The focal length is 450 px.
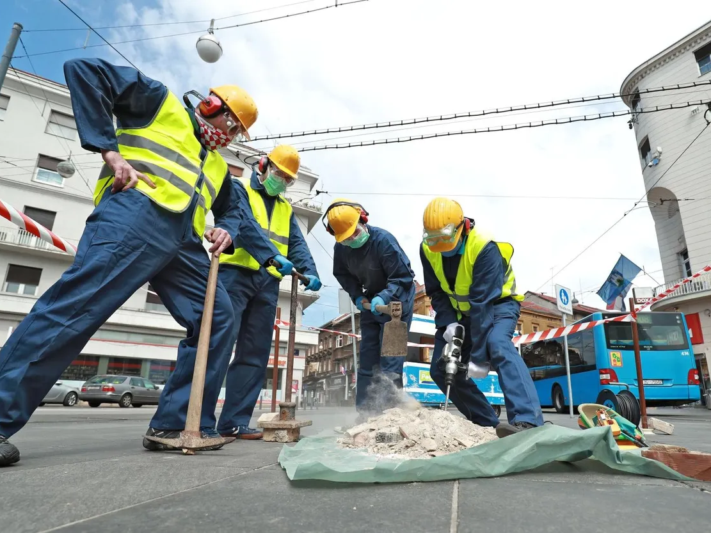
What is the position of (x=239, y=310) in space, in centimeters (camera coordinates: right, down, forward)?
(-84, 32, 325)

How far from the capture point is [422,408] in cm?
287

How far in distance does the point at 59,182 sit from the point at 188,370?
23921 millimetres

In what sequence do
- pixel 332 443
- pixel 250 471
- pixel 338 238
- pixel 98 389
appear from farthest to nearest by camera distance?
pixel 98 389
pixel 338 238
pixel 332 443
pixel 250 471

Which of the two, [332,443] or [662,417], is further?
[662,417]

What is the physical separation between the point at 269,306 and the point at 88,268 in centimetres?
170

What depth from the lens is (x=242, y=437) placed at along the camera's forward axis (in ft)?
10.5

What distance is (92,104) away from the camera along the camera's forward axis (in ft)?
6.74

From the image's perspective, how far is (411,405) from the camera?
3.81 meters

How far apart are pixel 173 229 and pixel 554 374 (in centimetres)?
1225

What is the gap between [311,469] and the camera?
54.5 inches

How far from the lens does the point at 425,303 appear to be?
42066 mm

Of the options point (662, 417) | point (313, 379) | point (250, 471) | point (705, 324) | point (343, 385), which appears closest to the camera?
point (250, 471)

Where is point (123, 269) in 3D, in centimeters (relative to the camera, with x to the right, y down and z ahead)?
(-105, 1, 200)

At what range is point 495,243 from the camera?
3281 millimetres

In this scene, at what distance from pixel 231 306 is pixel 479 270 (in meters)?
1.70

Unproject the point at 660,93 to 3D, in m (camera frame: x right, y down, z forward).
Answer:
(15.15, -8.61, 22.95)

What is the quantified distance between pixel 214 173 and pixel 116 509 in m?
2.01

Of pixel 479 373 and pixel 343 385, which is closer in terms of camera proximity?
pixel 479 373

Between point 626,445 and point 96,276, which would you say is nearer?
point 96,276

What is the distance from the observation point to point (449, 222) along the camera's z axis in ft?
10.6

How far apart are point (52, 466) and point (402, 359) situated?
2.84 m

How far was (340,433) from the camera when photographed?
3.27m
